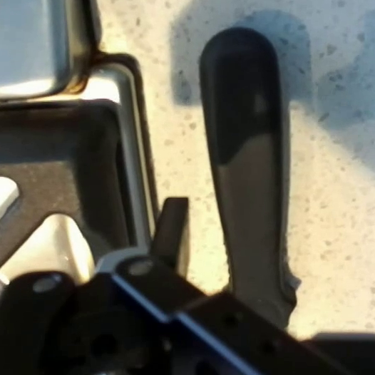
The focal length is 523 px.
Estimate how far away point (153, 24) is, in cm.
19.5
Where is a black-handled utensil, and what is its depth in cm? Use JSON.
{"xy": [247, 165], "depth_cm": 19.8}
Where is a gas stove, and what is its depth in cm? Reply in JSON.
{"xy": [34, 133], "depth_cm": 17.6}
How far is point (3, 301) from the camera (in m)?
0.103
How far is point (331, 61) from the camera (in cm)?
20.4
